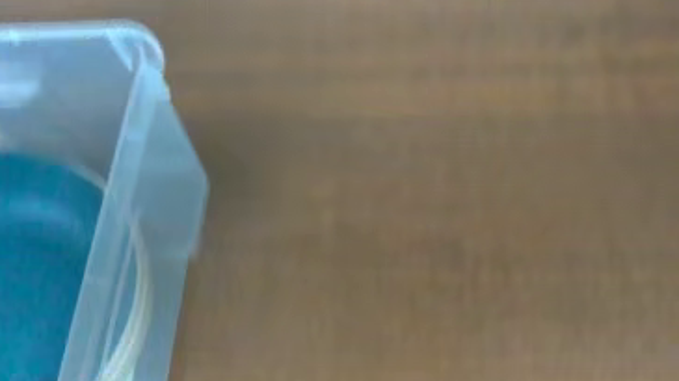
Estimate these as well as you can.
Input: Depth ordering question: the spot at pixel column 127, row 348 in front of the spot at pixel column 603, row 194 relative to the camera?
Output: Yes
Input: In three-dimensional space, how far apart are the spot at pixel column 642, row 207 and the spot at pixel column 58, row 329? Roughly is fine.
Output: 40 centimetres
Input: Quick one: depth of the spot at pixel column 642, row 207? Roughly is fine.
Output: 41 centimetres
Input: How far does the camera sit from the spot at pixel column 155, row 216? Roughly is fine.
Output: 38 centimetres
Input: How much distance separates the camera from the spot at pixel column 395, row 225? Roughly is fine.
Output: 43 centimetres
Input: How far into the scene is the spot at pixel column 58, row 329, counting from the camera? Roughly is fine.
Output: 41 centimetres
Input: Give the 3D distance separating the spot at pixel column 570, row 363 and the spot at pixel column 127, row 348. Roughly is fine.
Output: 27 centimetres
